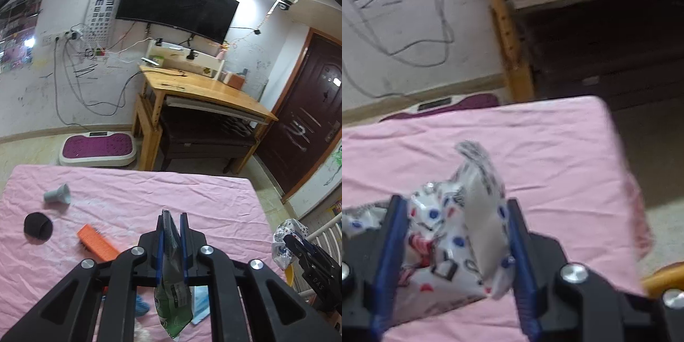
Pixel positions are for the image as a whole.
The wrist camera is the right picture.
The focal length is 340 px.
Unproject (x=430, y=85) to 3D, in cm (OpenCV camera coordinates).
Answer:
(-41.9, -43.4, 168.1)

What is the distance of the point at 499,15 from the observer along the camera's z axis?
92.5 cm

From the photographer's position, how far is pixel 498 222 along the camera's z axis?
0.11 m

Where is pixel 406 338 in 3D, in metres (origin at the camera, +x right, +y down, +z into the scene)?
(-0.057, 0.100, 0.177)

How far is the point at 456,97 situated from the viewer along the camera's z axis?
156.6 centimetres

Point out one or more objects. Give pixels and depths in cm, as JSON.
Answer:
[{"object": "crumpled white wrapper", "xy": [441, 250], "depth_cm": 10.6}]

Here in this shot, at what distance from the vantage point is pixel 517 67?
3.220 feet

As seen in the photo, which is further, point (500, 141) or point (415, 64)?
point (415, 64)

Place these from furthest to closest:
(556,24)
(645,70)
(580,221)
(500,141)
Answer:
(556,24)
(645,70)
(500,141)
(580,221)

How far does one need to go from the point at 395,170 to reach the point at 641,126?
1249 millimetres

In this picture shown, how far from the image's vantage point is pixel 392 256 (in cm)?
9.0

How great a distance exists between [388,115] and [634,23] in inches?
51.01

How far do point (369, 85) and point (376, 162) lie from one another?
1.54 metres

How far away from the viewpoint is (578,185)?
241 millimetres

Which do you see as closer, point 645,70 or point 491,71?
point 645,70

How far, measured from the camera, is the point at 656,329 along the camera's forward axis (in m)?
0.07

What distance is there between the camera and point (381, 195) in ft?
0.87

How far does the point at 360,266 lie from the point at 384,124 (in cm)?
28.4
